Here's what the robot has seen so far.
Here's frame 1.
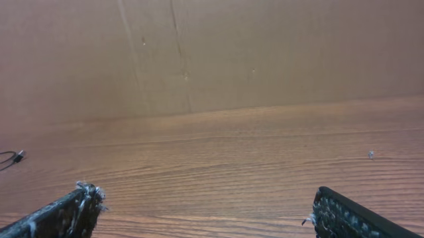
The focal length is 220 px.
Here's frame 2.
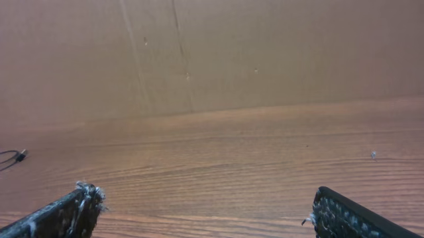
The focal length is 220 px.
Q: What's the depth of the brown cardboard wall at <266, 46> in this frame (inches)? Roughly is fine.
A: approx. 22 in
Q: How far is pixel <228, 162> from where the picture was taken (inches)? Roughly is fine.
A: approx. 16 in
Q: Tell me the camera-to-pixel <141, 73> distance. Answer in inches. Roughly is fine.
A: approx. 25 in
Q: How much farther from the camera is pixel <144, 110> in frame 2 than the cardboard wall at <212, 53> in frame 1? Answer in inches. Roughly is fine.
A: 4 in
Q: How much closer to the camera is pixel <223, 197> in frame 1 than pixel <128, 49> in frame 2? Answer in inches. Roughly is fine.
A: 11 in
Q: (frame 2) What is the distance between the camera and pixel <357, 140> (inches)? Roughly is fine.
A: approx. 16 in
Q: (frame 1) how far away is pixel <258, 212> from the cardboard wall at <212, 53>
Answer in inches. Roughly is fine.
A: approx. 17 in
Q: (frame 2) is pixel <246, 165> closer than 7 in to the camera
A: no
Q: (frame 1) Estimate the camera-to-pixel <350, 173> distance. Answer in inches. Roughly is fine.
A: approx. 13 in
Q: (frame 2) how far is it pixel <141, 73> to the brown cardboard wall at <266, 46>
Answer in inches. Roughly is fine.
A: approx. 14 in
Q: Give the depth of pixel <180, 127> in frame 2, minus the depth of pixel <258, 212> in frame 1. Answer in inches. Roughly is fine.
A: 11 in
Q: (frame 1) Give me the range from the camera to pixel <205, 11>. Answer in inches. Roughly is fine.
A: approx. 21 in
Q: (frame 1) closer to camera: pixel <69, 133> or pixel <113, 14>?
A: pixel <113, 14>
